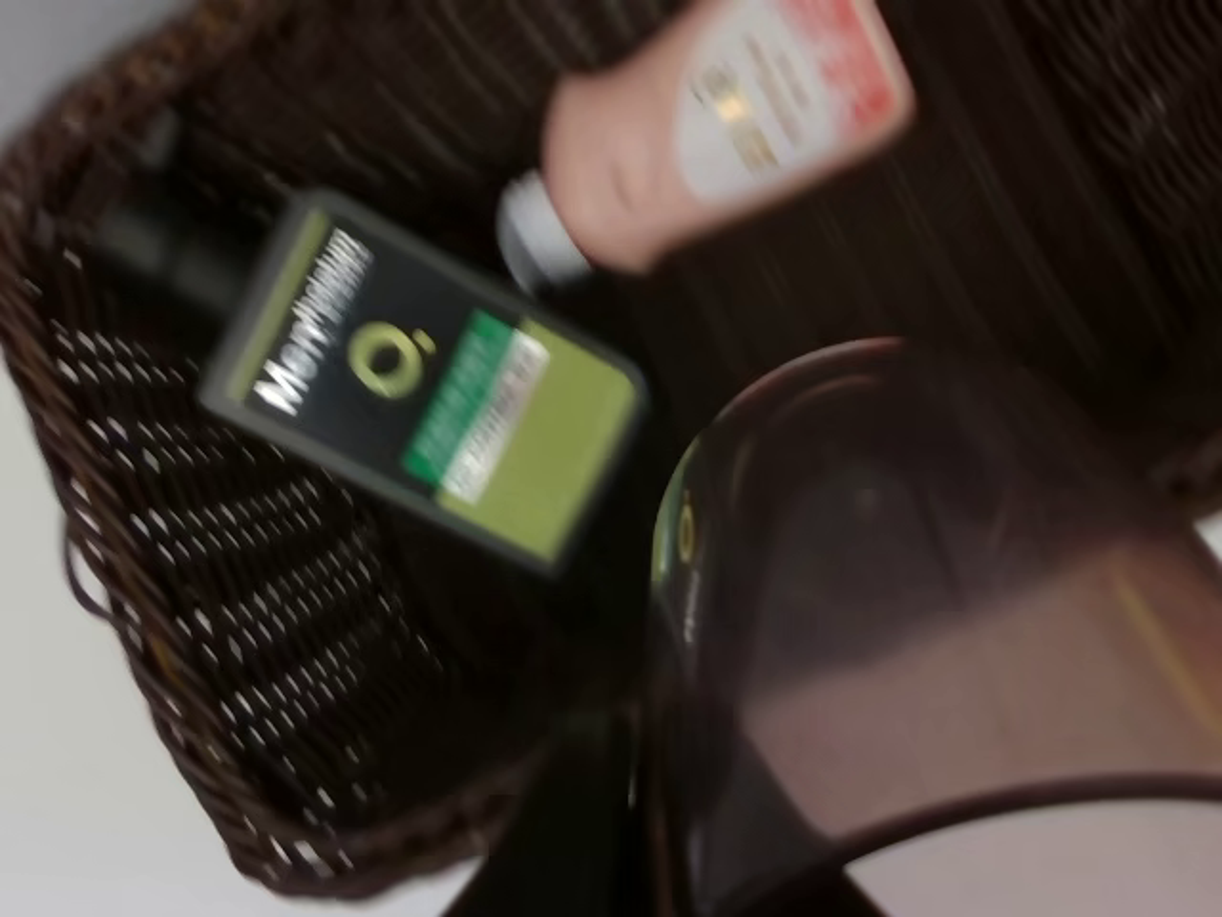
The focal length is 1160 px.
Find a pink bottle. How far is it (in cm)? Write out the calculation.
Location: (753, 100)
Endpoints: (646, 46), (734, 218)
Span in the image = sqrt((734 - 646)^2 + (218 - 46)^2) = 193 px
Real span ≈ 4.9 cm
Depth = focal length * real span / span in the image = 1160 * 4.9 / 193 = 29.5 cm
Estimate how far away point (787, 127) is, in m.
0.293
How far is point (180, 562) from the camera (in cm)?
28.5
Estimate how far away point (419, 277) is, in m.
0.286
